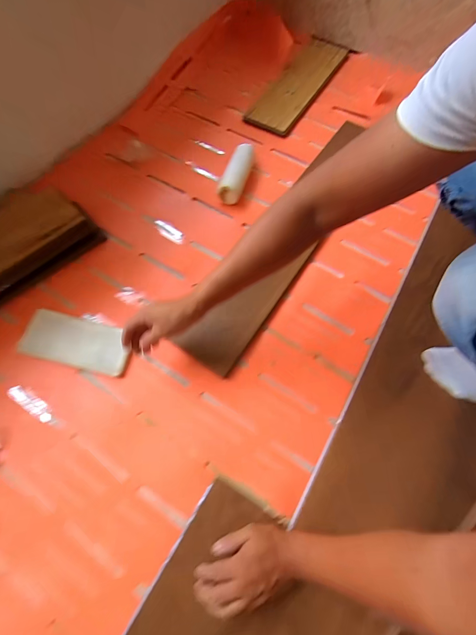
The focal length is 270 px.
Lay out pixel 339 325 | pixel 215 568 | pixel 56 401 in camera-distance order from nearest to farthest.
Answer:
pixel 215 568 < pixel 56 401 < pixel 339 325

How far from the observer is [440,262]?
25.05 inches

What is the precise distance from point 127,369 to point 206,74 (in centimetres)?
95.8

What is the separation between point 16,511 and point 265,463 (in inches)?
17.44

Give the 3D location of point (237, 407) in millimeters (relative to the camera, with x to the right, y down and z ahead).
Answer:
(0, 188, 565)

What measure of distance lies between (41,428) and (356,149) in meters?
0.68

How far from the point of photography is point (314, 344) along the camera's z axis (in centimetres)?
60.8

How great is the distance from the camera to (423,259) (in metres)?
0.66

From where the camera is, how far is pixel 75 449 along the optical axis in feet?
1.66

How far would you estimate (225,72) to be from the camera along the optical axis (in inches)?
35.83

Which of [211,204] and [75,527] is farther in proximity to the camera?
[211,204]

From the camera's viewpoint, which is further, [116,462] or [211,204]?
[211,204]

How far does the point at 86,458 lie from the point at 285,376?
415 mm

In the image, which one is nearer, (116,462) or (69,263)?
(116,462)

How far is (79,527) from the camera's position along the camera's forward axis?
0.47 metres

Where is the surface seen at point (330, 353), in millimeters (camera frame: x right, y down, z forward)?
(204, 79, 603)

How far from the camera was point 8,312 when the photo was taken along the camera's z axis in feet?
1.99

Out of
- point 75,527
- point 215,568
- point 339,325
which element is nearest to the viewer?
point 215,568

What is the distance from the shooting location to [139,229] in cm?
70.3

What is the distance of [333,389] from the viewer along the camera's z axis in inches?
22.60

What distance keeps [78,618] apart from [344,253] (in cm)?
88.3

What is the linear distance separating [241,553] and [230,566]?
2.4cm

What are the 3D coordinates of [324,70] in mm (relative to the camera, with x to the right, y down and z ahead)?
(287, -814, 896)
